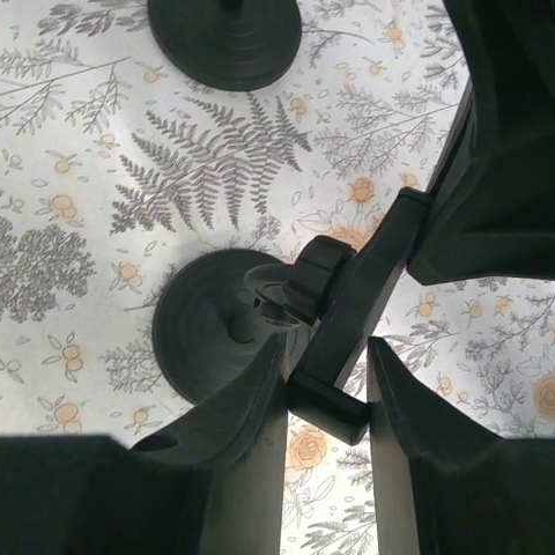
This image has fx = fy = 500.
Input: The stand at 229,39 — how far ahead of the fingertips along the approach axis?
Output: 0.279 metres
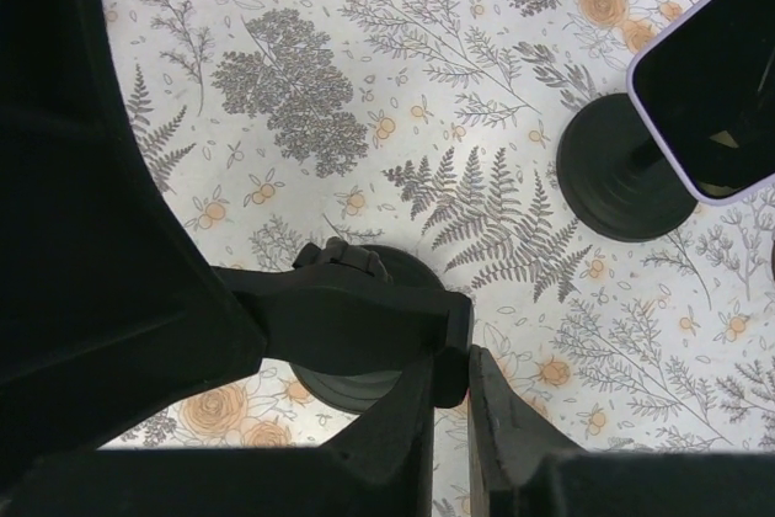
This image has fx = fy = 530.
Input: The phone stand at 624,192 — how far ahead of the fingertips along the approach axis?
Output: 0.216 metres
